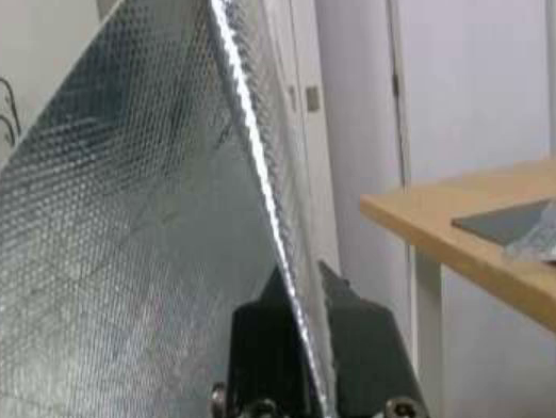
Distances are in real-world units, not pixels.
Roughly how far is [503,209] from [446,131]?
717 millimetres

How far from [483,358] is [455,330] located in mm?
106

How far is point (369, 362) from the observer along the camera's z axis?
0.105 m

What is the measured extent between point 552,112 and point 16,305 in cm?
146.7

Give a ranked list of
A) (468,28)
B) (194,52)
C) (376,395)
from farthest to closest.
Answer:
(468,28), (194,52), (376,395)

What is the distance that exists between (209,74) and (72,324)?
0.071m

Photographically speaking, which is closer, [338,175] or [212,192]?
[212,192]

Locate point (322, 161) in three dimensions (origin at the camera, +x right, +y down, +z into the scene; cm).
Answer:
(10.0, -7.9, 120.4)

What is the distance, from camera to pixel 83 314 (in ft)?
0.515

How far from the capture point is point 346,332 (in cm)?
11.2

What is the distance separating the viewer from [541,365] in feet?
4.722

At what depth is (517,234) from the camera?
514 mm

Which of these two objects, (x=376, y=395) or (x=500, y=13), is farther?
(x=500, y=13)

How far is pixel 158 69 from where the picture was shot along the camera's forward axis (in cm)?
14.9

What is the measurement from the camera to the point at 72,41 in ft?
10.480

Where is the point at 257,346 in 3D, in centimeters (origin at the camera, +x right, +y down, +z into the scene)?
(-0.4, 2.2, 10.7)

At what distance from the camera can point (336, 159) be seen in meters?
1.330

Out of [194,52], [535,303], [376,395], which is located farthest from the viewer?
[535,303]

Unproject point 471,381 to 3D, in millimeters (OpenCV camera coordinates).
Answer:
(531, 356, 1415)

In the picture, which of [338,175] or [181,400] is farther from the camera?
[338,175]

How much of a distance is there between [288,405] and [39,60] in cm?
340.8

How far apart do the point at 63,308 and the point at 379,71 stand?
48.35 inches

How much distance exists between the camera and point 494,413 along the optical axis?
1.435 metres
